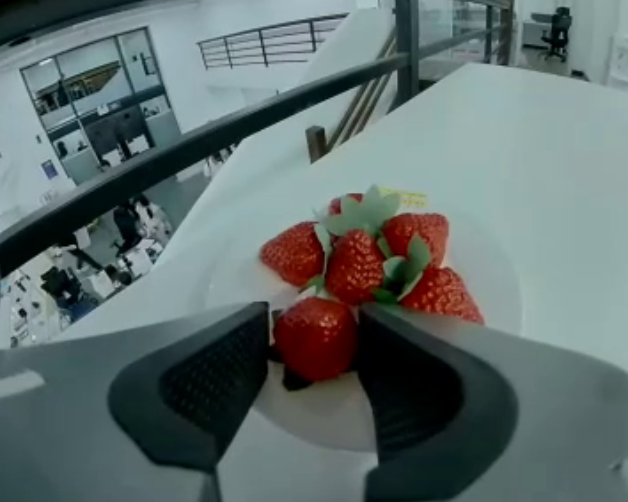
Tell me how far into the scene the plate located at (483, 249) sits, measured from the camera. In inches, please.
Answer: 5.4 inches
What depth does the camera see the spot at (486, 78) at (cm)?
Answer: 38.7 centimeters
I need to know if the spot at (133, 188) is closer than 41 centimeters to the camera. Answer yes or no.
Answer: Yes
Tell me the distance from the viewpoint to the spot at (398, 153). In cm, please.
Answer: 23.6 centimeters
